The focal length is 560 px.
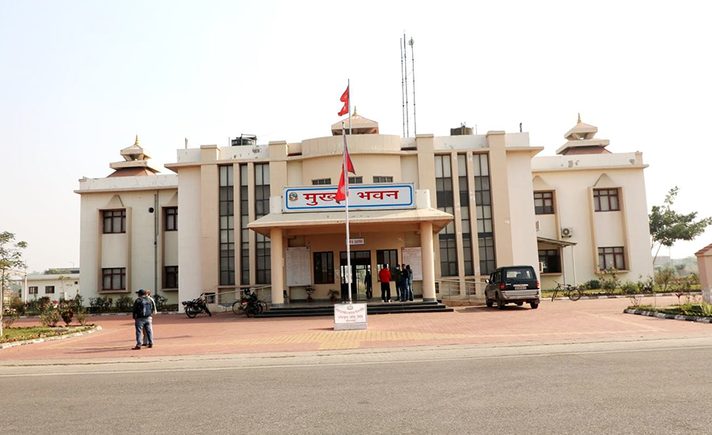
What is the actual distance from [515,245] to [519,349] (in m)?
19.1

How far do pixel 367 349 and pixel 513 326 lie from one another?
611 cm

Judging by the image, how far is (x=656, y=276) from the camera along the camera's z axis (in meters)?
33.9

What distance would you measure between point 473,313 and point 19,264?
16.7 meters

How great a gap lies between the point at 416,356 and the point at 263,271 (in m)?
19.7

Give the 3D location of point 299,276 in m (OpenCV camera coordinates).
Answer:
(-2.91, 3.03, 28.67)

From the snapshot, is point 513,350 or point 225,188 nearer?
point 513,350

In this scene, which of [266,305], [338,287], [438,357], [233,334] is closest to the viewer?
[438,357]

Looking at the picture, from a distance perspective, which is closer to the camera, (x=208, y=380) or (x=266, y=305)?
(x=208, y=380)

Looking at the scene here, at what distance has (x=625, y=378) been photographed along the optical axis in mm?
8102

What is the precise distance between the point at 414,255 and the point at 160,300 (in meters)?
15.7

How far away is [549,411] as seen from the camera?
247 inches

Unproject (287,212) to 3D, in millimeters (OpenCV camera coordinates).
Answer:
(-3002, -226, 24469)

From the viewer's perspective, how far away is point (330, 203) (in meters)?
24.5

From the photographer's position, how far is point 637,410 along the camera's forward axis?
6.22 m

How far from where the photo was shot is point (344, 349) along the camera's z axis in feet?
42.0

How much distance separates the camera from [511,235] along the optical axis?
2989 centimetres

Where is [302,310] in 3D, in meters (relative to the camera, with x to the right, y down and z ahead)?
(-2.23, 3.88, 23.30)

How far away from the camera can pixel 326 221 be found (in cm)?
2323

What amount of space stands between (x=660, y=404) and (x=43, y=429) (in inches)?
275

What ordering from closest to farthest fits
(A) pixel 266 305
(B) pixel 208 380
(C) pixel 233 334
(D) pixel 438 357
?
(B) pixel 208 380 < (D) pixel 438 357 < (C) pixel 233 334 < (A) pixel 266 305

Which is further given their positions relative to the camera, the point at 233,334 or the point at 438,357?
the point at 233,334

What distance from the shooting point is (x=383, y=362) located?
10781 millimetres
